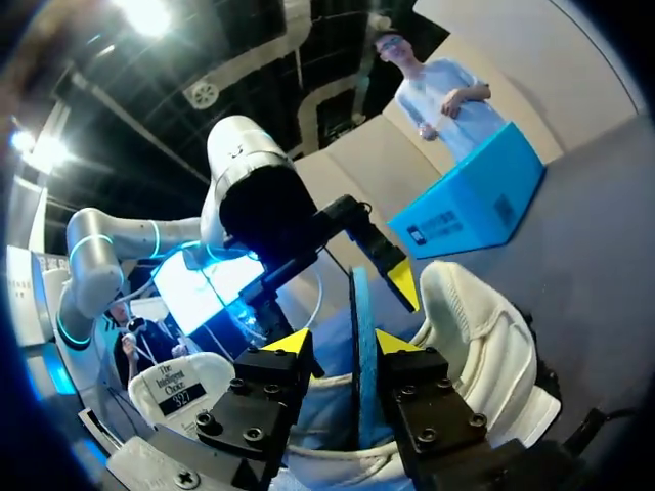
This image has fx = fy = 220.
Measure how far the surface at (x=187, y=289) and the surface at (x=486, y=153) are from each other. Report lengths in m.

1.96

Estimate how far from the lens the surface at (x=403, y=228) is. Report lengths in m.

0.56

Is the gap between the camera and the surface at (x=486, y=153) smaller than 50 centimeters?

yes

